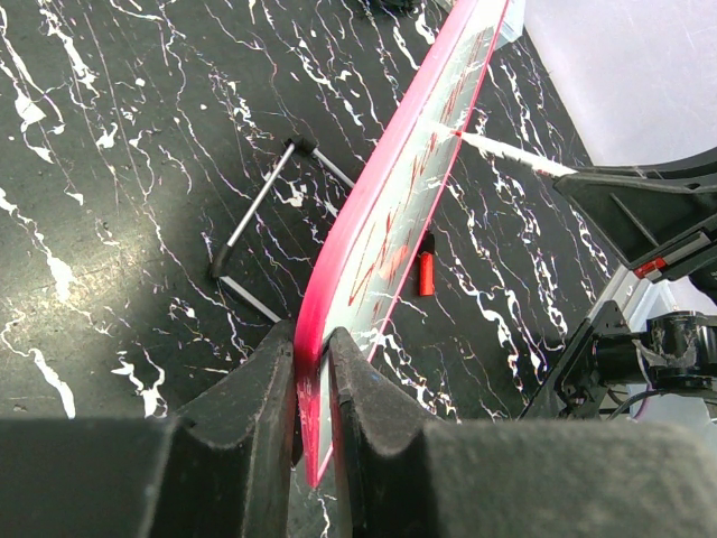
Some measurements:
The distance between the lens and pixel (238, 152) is 15.0 inches.
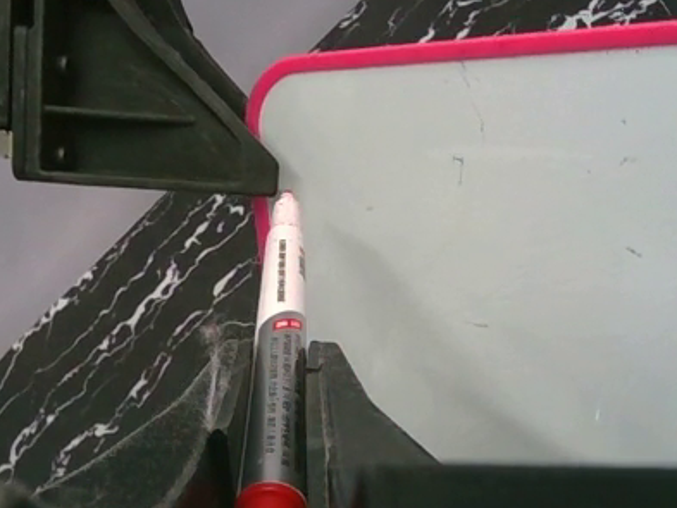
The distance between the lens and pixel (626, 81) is 7.7 inches.
